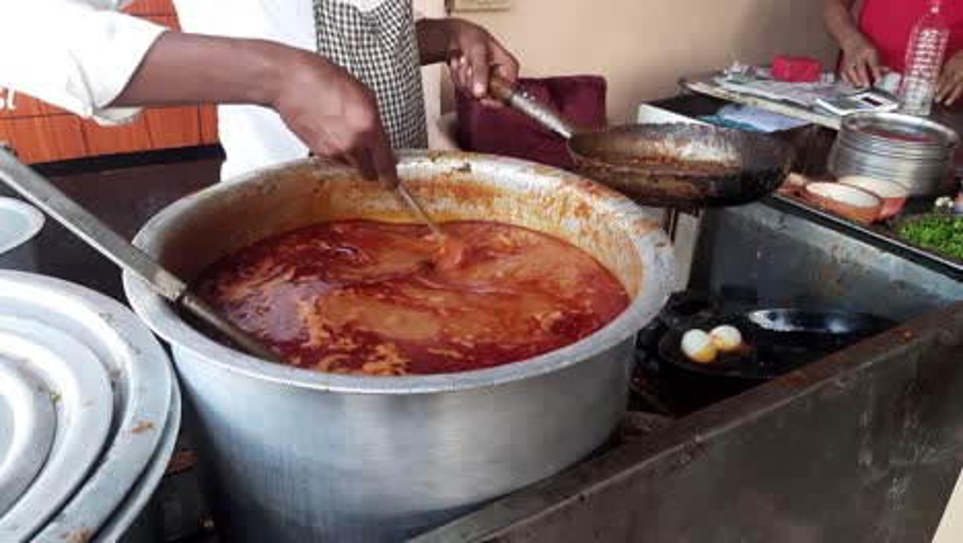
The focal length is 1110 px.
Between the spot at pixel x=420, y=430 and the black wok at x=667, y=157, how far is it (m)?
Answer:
The actual distance between the black wok at x=667, y=157 and the spot at pixel x=420, y=430 is close to 0.66 metres.
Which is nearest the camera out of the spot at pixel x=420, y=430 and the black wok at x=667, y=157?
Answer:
Measured from the camera, the closer of the spot at pixel x=420, y=430 and the black wok at x=667, y=157 is the spot at pixel x=420, y=430.
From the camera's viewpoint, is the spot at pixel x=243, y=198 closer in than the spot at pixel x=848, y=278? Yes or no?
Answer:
Yes.
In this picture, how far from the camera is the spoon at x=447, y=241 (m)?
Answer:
The estimated depth of the spoon at x=447, y=241 from the camera is 1.23 metres.
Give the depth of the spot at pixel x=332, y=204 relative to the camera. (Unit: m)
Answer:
The estimated depth of the spot at pixel x=332, y=204 from the camera is 1.26 metres.
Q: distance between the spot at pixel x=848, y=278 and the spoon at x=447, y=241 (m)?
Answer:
A straight line from the spot at pixel x=848, y=278 to the spoon at x=447, y=241 would be 0.49 metres long.
